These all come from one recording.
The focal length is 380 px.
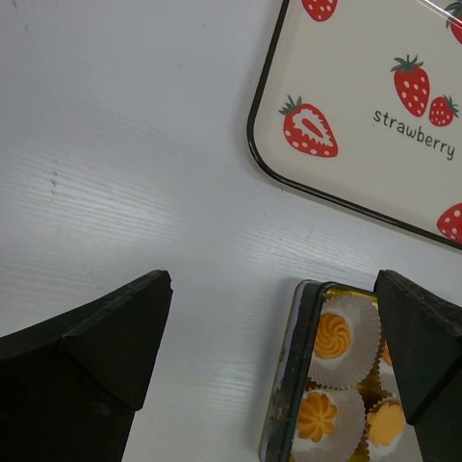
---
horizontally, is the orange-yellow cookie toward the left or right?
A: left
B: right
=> B
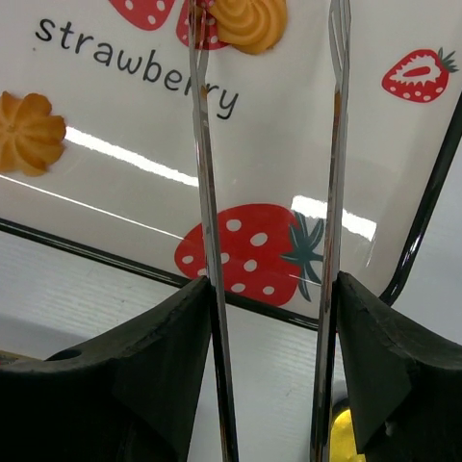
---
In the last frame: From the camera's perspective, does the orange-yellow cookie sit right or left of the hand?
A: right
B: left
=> B
